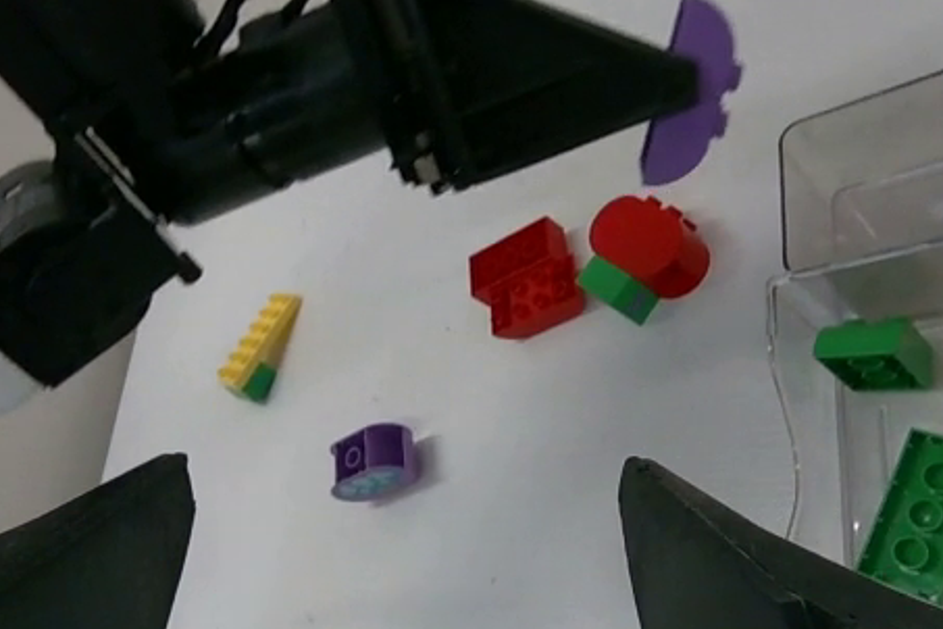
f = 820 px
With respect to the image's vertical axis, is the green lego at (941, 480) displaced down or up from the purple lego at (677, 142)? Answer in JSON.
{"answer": "down"}

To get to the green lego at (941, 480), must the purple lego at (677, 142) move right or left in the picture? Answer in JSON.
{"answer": "right"}

